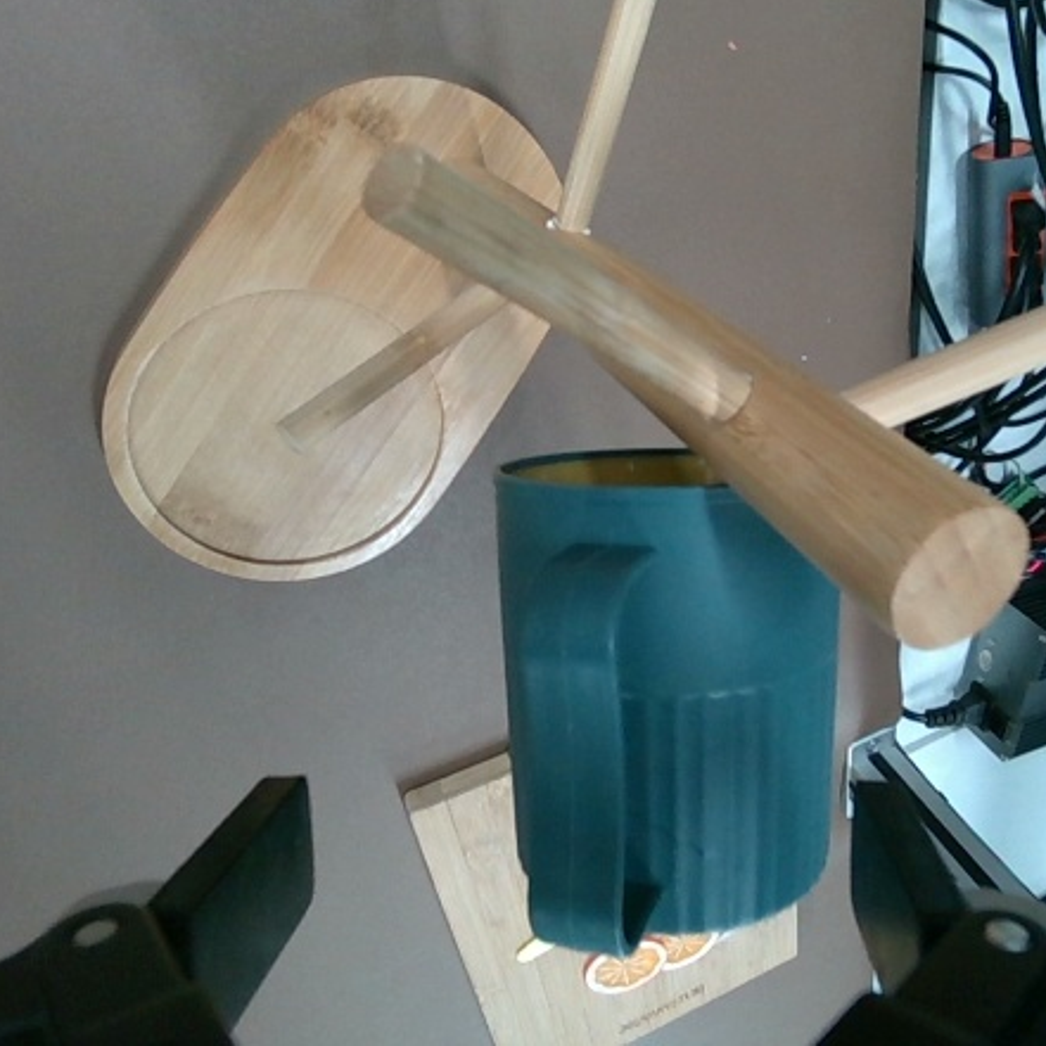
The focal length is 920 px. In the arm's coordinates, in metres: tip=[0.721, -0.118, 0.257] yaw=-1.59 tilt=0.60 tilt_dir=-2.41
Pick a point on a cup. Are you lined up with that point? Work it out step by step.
Cup: pixel (670, 629)
Going straight down, the gripper lands at: (569, 813)
Gap right in the image: about 0.027 m
Gap up in the image: about 0.026 m
Image right, in the arm's axes = (cos(yaw), sin(yaw)) = (cos(-1.59), sin(-1.59)) = (-0.019, -1.000)
Image up, in the arm's axes = (-sin(yaw), cos(yaw)) = (1.000, -0.019)
Move = gap right * image right + gap up * image up = 0.027 * (-0.019, -1.000) + 0.026 * (1.000, -0.019) = (0.025, -0.027) m
New position = tip + move = (0.721, -0.118) + (0.025, -0.027) = (0.746, -0.145) m
Distance to move = sqrt(0.025^2 + (-0.027)^2) = 0.037 m
Lined up (within 0.02 m)? 0.037 >= 0.02, so no
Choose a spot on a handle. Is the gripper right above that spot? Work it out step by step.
Handle: pixel (570, 743)
Going straight down, the gripper lands at: (569, 813)
Gap right in the image: about 0.003 m
Gap up in the image: about 0.012 m
Image right, in the arm's axes = (cos(yaw), sin(yaw)) = (cos(-1.59), sin(-1.59)) = (-0.019, -1.000)
Image up, in the arm's axes = (-sin(yaw), cos(yaw)) = (1.000, -0.019)
Move = gap right * image right + gap up * image up = 0.003 * (-0.019, -1.000) + 0.012 * (1.000, -0.019) = (0.012, -0.003) m
New position = tip + move = (0.721, -0.118) + (0.012, -0.003) = (0.733, -0.121) m
Distance to move = sqrt(0.012^2 + (-0.003)^2) = 0.012 m
Lined up (within 0.02 m)? 0.012 < 0.02, so yes
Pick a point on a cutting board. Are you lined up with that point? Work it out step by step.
Cutting board: pixel (290, 285)
Going straight down, the gripper lands at: (569, 813)
Gap right in the image: about -0.012 m
Gap up in the image: about 0.035 m
Image right, in the arm's axes = (cos(yaw), sin(yaw)) = (cos(-1.59), sin(-1.59)) = (-0.019, -1.000)
Image up, in the arm's axes = (-sin(yaw), cos(yaw)) = (1.000, -0.019)
Move = gap right * image right + gap up * image up = -0.012 * (-0.019, -1.000) + 0.035 * (1.000, -0.019) = (0.035, 0.011) m
New position = tip + move = (0.721, -0.118) + (0.035, 0.011) = (0.756, -0.107) m
Distance to move = sqrt(0.035^2 + 0.011^2) = 0.037 m
Lined up (within 0.02 m)? 0.037 >= 0.02, so no
